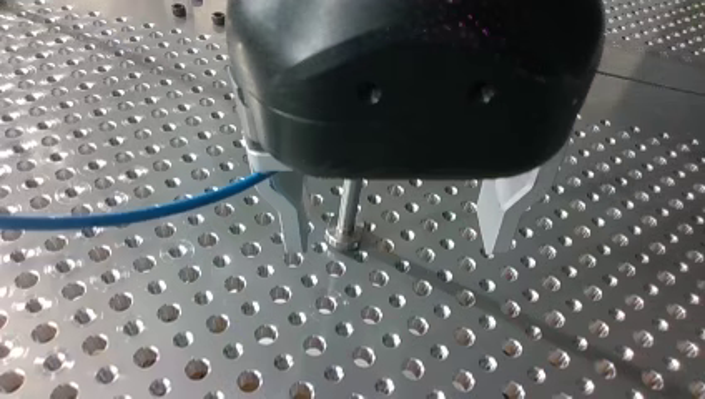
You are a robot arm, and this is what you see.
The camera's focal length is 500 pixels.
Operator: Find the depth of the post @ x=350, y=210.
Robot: Measured from the camera, the post @ x=350, y=210 is 0.228 m away.
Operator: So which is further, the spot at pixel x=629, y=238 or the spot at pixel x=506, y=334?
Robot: Of the spot at pixel x=629, y=238 and the spot at pixel x=506, y=334, the one with the larger depth is the spot at pixel x=629, y=238.
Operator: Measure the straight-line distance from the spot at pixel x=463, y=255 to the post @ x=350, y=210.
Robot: The distance of the spot at pixel x=463, y=255 from the post @ x=350, y=210 is about 0.061 m.
